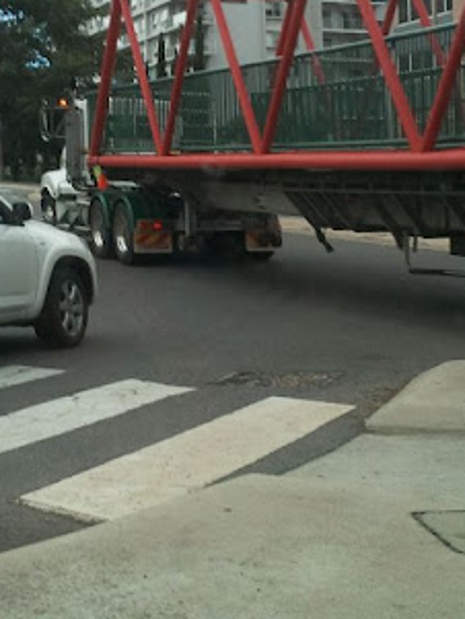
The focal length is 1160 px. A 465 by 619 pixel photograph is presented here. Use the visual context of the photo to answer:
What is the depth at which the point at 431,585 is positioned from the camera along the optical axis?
4371 mm

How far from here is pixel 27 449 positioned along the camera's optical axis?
684cm

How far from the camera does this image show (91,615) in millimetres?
4144

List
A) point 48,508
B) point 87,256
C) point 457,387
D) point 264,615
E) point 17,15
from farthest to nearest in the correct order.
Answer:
point 17,15 > point 87,256 > point 457,387 > point 48,508 > point 264,615

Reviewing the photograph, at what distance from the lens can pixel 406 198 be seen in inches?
474

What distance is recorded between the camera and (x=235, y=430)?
724 centimetres

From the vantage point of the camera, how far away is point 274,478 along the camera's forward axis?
5911mm

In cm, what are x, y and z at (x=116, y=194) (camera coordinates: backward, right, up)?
(-1847, -187, 185)

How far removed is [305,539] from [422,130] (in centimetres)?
740

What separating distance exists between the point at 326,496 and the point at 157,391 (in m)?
3.09

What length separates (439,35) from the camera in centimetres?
1141

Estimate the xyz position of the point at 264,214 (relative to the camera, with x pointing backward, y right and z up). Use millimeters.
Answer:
(-16168, 447, 1327)

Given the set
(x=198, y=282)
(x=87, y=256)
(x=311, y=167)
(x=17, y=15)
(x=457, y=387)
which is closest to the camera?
(x=457, y=387)

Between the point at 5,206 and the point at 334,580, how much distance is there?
6180 millimetres

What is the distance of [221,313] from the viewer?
12.8 metres

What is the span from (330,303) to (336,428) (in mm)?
6230

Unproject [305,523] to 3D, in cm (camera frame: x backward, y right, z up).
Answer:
(-513, 31, -92)

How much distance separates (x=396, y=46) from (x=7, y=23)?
16587mm

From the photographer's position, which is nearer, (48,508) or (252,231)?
(48,508)

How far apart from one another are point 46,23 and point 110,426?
21.1m

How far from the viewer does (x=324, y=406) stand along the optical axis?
7.93m

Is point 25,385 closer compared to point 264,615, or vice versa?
point 264,615

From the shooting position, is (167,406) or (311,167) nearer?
(167,406)
